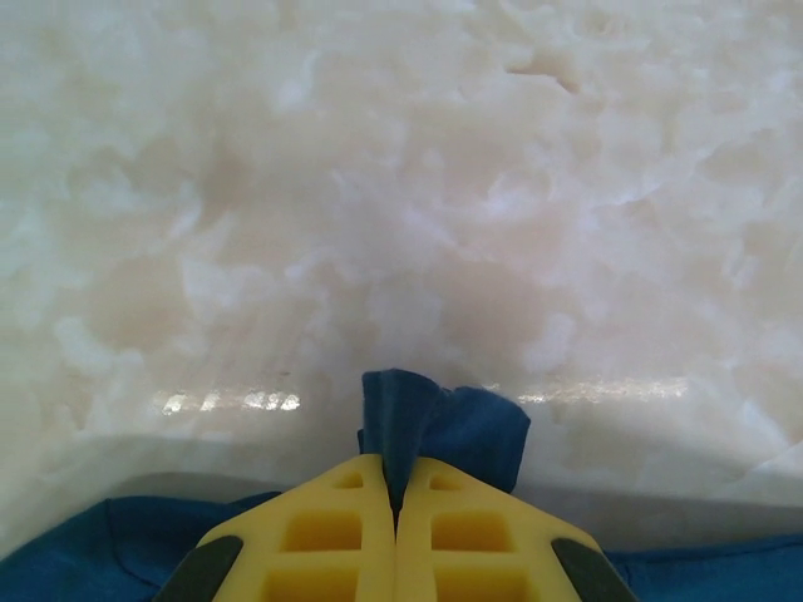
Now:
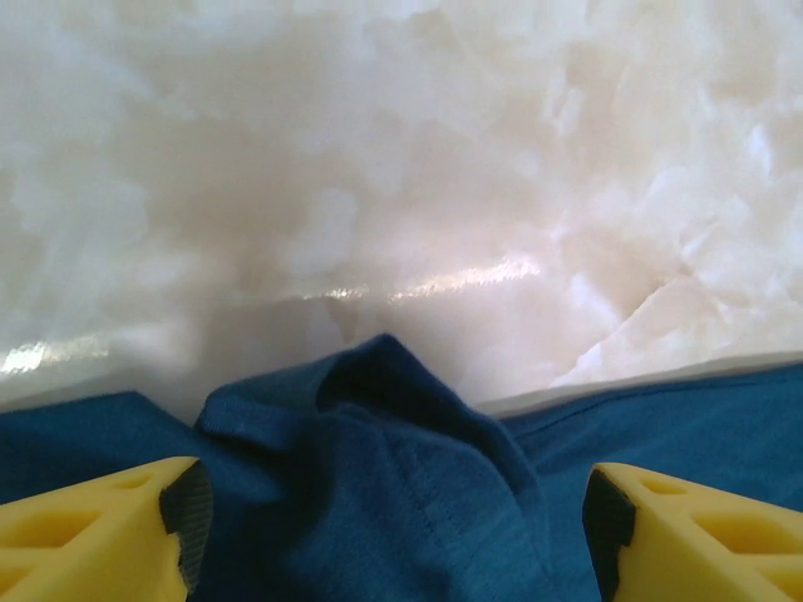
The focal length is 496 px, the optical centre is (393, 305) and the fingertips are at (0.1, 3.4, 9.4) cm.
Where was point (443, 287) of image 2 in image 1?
[632, 394]
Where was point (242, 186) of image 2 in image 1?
[500, 306]
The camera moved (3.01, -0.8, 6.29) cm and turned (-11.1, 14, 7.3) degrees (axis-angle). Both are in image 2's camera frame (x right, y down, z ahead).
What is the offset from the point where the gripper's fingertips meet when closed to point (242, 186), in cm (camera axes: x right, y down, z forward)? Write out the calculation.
Same point in image 1: (500, 306)
Lens distortion: small
Corrected for the turn = (500, 306) rotated by (11.1, -14, -7.3) degrees = (371, 204)
Parallax in x = 371 − 242 = 129 px
Pixels from centre = 371 − 393 = -22 px
Depth = (focal length × move right − pixels from centre × move ahead) ÷ parallax = (496 × 3.01 − (-22) × 6.29) ÷ 129 = (1492.96 − (-138.38)) ÷ 129 = 1631.34 ÷ 129 = 12.6 cm
Right of the camera = (x − centre x) × depth ÷ focal length = (242 − 393) × 12.6 ÷ 496 = -3.8 cm
Down from the camera = (y − centre y) × depth ÷ focal length = (186 − 305) × 12.6 ÷ 496 = -3.0 cm
From the fingertips = (right, down, depth) − fingertips = (-3.8, -3.0, 12.6) − (0.1, 3.4, 9.4) = (-3.9, -6.4, 3.2) cm
Between the fingers? no
